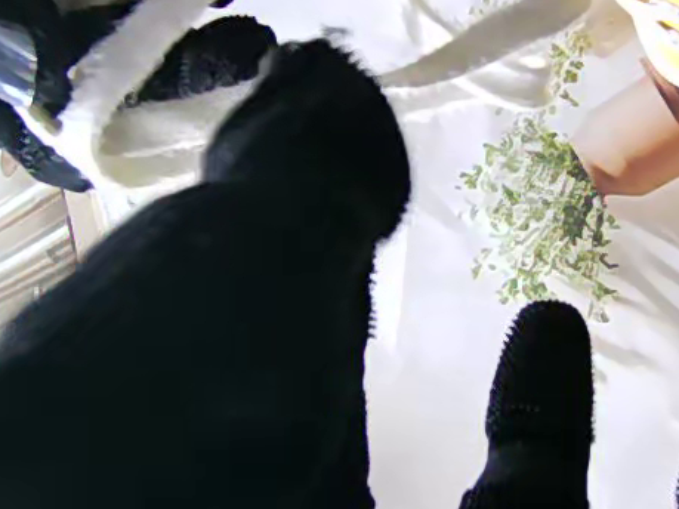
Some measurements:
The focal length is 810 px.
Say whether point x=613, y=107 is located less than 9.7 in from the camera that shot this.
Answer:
nope
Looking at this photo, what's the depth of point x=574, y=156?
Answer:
22.7 in
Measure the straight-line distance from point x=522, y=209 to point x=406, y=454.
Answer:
7.8 in
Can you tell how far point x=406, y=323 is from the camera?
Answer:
24.5 in
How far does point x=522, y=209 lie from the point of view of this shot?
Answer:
23.2 in
